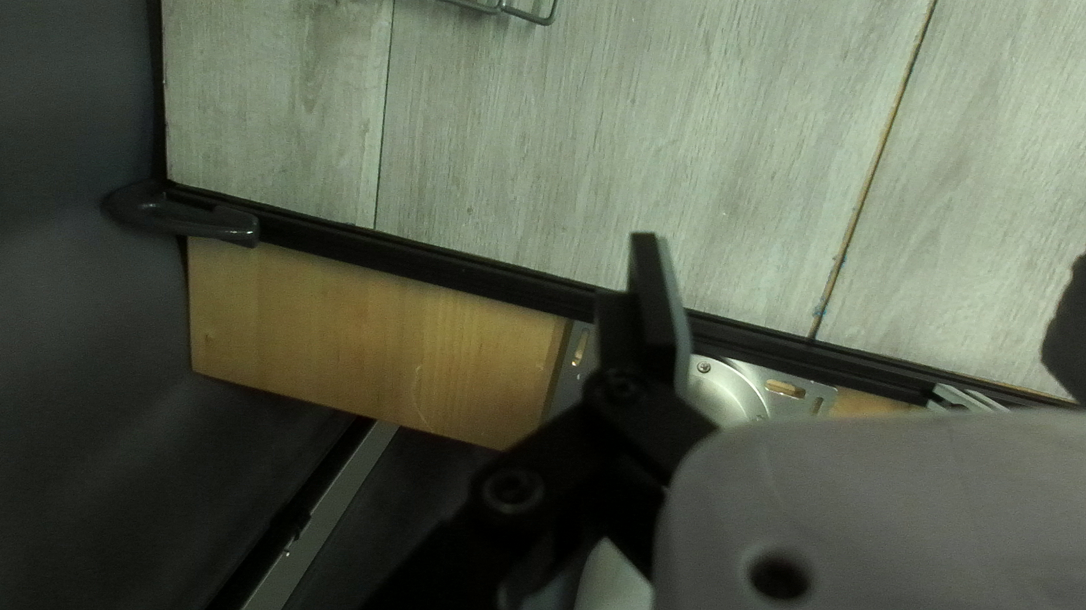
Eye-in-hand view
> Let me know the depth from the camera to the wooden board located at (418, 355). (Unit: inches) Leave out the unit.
20.3
